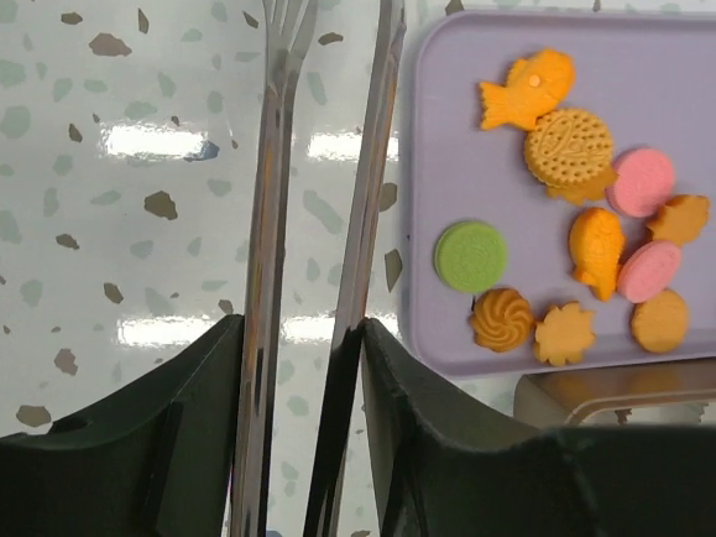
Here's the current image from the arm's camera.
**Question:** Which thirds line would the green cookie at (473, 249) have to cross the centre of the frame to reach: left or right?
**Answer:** Left.

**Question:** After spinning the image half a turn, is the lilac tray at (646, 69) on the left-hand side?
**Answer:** Yes.

